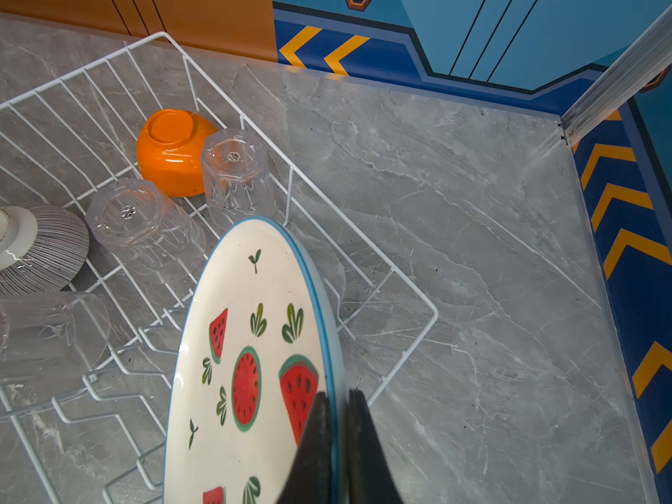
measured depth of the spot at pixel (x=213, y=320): 0.22 meters
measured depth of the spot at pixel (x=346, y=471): 0.08 meters
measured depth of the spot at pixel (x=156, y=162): 0.34 meters
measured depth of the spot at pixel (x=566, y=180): 0.47 meters
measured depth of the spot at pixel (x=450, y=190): 0.44 meters
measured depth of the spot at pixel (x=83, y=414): 0.31 meters
